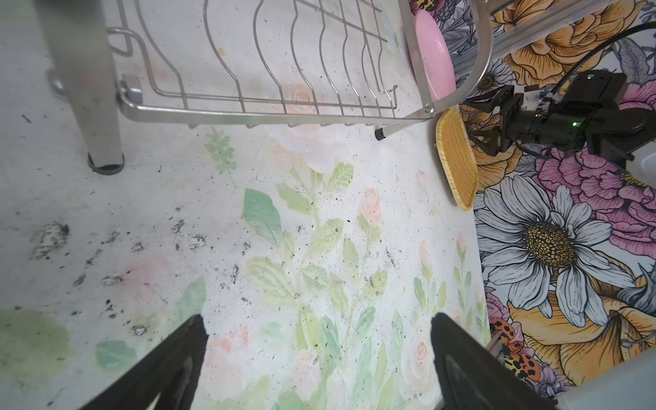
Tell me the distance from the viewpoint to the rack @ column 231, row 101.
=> It's about 19.7 centimeters away.
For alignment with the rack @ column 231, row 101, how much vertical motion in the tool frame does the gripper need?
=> Jog 6.8 centimeters up.
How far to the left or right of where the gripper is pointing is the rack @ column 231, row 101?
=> Maybe 7.4 centimeters left.
